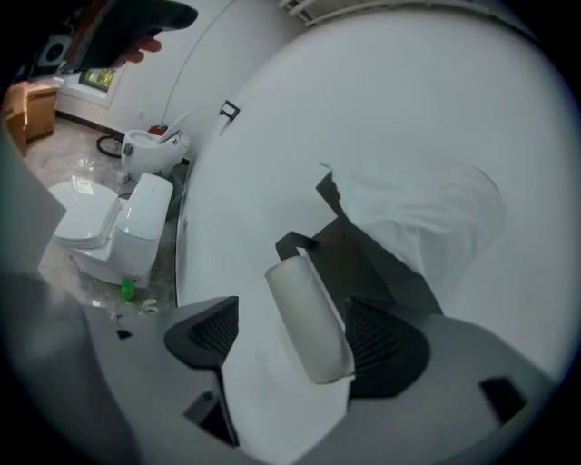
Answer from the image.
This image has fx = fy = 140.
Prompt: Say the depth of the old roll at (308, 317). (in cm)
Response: 8.7

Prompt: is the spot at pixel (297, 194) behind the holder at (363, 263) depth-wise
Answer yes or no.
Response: yes

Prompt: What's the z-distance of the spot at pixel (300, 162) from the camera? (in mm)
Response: 247

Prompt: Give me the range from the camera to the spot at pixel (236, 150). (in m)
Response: 0.478

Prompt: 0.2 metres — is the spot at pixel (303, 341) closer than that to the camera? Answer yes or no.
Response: yes

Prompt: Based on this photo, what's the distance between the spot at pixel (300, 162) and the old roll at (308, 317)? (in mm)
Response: 250

